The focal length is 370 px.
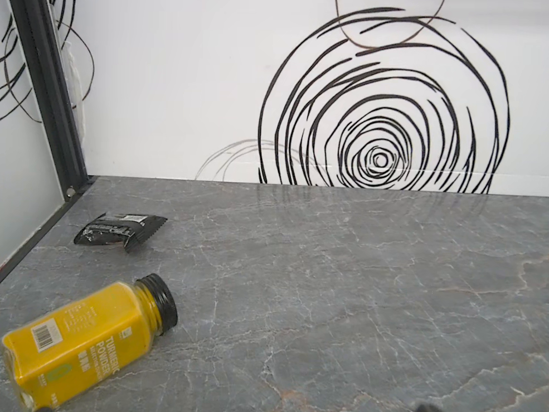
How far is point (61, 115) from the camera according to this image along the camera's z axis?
1.480 ft

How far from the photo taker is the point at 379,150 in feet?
1.608

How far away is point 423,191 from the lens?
509 mm

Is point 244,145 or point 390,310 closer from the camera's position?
point 390,310

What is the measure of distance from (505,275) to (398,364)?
152 mm

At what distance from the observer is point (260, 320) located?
11.42 inches

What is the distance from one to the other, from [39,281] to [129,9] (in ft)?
1.002

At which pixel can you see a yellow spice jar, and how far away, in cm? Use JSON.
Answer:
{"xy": [88, 341], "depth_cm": 21.4}

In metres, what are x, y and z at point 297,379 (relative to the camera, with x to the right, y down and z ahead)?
(0.014, 0.108, 0.251)

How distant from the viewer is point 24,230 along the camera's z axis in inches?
16.28

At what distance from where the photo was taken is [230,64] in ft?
1.479

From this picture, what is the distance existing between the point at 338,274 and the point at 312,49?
24.8cm

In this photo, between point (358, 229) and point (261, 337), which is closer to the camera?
point (261, 337)

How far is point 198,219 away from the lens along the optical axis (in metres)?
0.402

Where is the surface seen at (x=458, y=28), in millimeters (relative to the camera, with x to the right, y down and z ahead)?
(196, -180, 428)

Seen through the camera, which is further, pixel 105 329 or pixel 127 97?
pixel 127 97

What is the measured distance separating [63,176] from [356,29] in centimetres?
40.4

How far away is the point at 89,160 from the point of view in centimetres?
50.2
